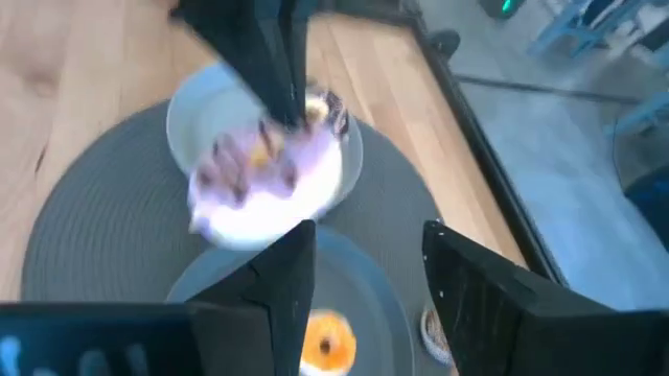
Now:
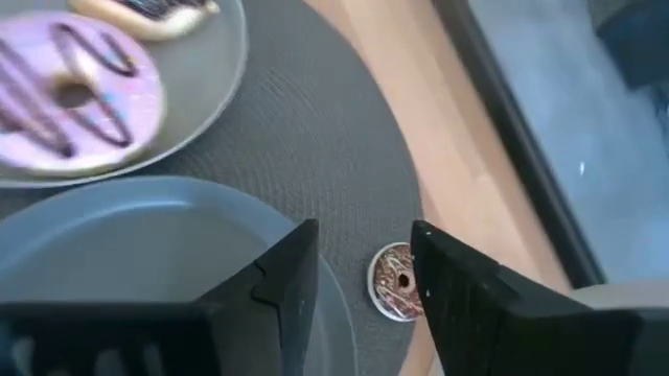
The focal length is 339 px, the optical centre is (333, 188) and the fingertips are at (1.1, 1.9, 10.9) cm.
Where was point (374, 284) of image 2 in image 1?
[426, 331]
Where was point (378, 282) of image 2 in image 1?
[430, 329]
